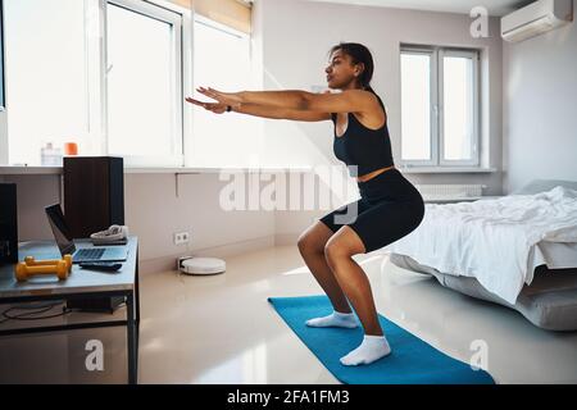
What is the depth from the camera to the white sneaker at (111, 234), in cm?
242.8
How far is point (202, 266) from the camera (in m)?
3.853
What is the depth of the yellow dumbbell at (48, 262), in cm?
173.3
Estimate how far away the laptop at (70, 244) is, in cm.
208.6
